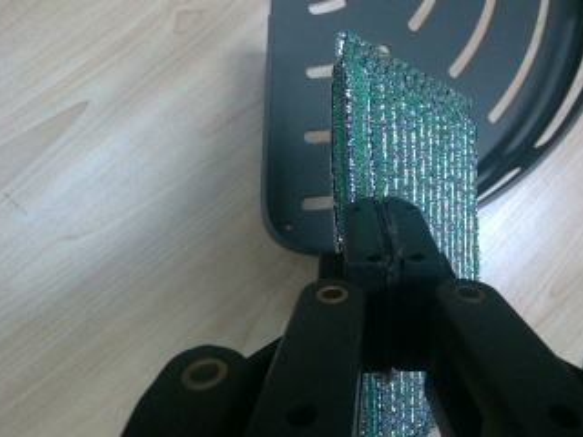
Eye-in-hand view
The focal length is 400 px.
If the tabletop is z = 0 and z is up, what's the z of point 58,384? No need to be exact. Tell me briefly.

Relative to the tabletop, the height of point 58,384 is 0 cm.

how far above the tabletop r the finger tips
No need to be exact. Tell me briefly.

The tool tip's height over the tabletop is 13 cm.

